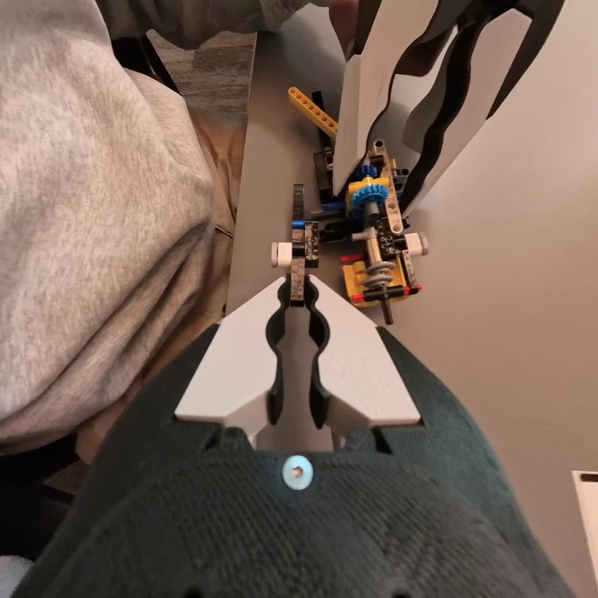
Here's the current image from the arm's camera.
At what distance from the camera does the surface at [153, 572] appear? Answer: Approximately 1.5 in.
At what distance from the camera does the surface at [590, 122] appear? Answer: Approximately 7.8 in.
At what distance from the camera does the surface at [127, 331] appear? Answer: Approximately 6.8 in.
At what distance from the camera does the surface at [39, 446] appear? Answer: Approximately 7.2 in.
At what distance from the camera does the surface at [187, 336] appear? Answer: Approximately 8.5 in.
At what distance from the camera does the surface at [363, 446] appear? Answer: Approximately 2.2 in.
